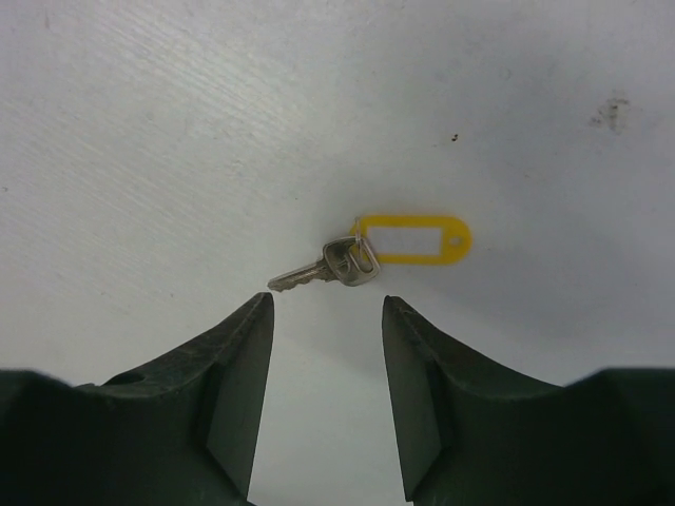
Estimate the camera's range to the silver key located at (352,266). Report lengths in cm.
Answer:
Close to 17.9 cm.
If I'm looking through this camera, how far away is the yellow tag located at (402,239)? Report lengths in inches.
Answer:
Estimated at 6.7 in.
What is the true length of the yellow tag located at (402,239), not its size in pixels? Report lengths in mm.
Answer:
It measures roughly 41 mm.
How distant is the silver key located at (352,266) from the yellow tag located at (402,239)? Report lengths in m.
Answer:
They're about 0.024 m apart.
